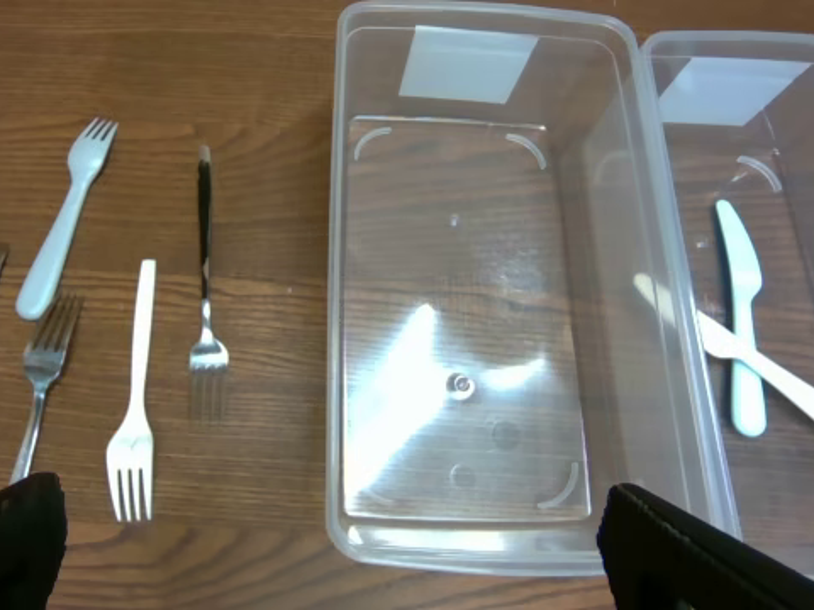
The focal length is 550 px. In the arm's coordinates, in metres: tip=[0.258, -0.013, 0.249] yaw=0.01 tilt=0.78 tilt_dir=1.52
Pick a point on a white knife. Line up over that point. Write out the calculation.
White knife: pixel (747, 280)
Going straight down, the gripper lands at: (306, 492)
Gap right in the picture ~ 0.307 m
Gap up in the picture ~ 0.145 m
Picture right, in the arm's axes = (cos(yaw), sin(yaw)) = (cos(0.01), sin(0.01)) = (1.000, 0.010)
Picture up, in the arm's axes = (-sin(yaw), cos(yaw)) = (-0.010, 1.000)
Move = gap right * picture right + gap up * picture up = 0.307 * (1.000, 0.010) + 0.145 * (-0.010, 1.000) = (0.306, 0.148) m
Target = tip + move = (0.258, -0.013) + (0.306, 0.148) = (0.564, 0.135) m
Distance to move = sqrt(0.306**2 + 0.148**2) = 0.340 m
Lined up to begin with (within 0.02 m)? 0.340 >= 0.02, so no
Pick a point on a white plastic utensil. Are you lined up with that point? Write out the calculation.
White plastic utensil: pixel (90, 146)
Going straight down, the gripper lands at: (306, 492)
Gap right in the picture ~ -0.163 m
Gap up in the picture ~ 0.236 m
Picture right, in the arm's axes = (cos(yaw), sin(yaw)) = (cos(0.01), sin(0.01)) = (1.000, 0.010)
Picture up, in the arm's axes = (-sin(yaw), cos(yaw)) = (-0.010, 1.000)
Move = gap right * picture right + gap up * picture up = -0.163 * (1.000, 0.010) + 0.236 * (-0.010, 1.000) = (-0.165, 0.234) m
Target = tip + move = (0.258, -0.013) + (-0.165, 0.234) = (0.093, 0.221) m
Distance to move = sqrt((-0.165)**2 + 0.234**2) = 0.286 m
Lined up (within 0.02 m)? 0.286 >= 0.02, so no
